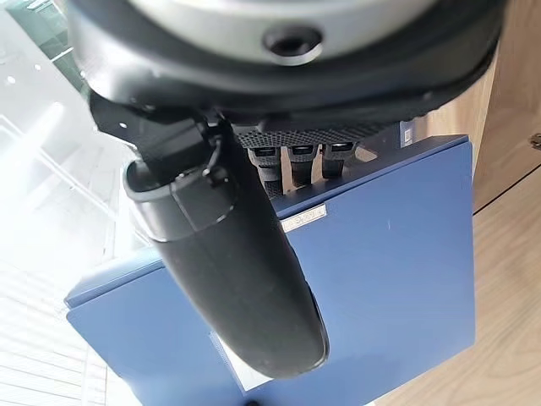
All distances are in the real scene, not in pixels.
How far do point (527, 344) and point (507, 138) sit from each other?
0.42 meters

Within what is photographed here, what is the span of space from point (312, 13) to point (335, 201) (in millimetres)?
127

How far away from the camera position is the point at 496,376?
1.232 ft

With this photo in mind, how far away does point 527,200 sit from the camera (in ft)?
1.55

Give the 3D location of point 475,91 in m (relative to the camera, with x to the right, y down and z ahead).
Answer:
(0.278, -0.162, 0.345)

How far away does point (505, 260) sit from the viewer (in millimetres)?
438

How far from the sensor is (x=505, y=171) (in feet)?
1.70

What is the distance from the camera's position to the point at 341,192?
161 mm

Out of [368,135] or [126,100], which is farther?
[368,135]

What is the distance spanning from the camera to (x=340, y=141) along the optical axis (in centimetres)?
8.2

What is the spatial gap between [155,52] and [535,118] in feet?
2.69

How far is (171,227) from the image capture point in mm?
57

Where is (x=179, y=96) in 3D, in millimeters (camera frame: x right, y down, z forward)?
(-18, -23, 52)

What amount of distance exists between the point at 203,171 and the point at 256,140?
34 millimetres

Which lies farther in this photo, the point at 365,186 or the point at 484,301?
the point at 484,301

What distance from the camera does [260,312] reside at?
6.7cm

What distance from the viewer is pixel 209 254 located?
60mm

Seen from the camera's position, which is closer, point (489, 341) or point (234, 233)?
point (234, 233)

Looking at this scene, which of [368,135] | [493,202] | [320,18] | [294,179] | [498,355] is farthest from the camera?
[493,202]

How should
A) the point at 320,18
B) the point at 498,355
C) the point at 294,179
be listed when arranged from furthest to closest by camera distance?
the point at 498,355, the point at 294,179, the point at 320,18

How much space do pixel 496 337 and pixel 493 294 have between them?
6.7cm

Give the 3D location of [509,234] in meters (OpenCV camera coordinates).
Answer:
(0.426, 0.041, 0.455)

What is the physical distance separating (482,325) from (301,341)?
0.49 meters
